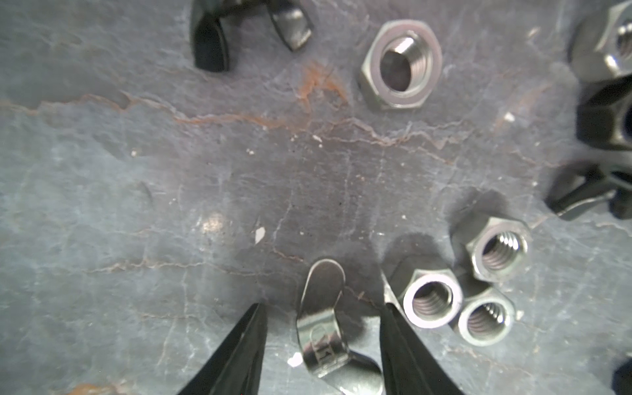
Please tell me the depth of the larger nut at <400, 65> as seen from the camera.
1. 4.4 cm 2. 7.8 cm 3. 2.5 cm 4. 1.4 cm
2
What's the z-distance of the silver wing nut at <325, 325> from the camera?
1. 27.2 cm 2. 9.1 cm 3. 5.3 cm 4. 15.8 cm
2
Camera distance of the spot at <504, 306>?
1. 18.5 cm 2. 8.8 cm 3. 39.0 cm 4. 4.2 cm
2
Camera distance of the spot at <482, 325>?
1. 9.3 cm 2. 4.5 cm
1
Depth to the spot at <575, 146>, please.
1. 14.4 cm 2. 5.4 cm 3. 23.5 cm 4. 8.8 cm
4
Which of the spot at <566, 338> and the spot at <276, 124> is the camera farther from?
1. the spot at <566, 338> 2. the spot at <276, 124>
1
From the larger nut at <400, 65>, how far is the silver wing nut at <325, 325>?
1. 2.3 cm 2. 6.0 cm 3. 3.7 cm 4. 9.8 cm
4
